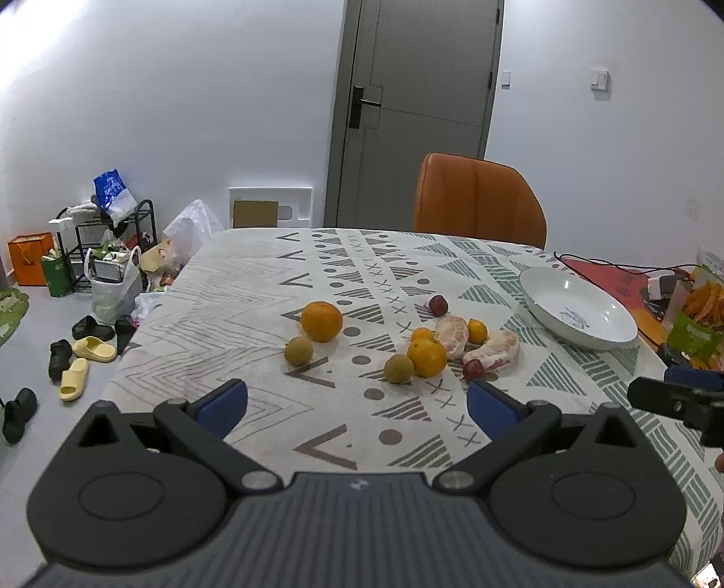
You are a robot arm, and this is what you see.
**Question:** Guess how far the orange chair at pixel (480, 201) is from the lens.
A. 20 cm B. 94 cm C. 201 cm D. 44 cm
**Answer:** B

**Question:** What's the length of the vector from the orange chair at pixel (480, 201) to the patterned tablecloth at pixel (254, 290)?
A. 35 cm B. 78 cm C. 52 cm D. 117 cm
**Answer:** B

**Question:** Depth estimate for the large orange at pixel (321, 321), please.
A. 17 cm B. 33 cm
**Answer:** B

